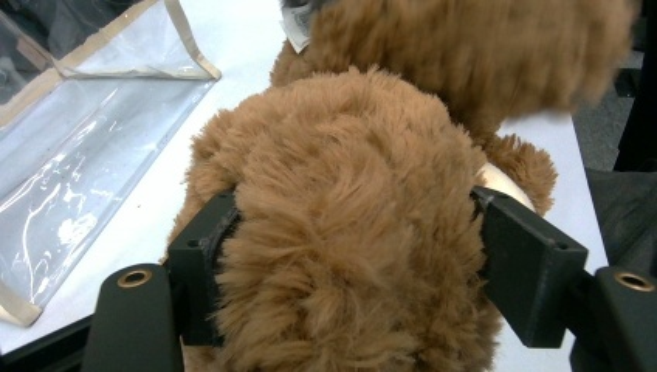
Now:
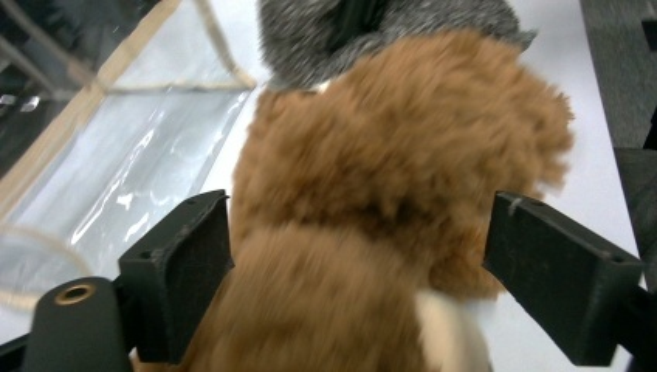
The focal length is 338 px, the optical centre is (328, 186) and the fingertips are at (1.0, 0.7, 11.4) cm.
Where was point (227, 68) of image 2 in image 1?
[191, 55]
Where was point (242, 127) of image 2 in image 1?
[200, 117]
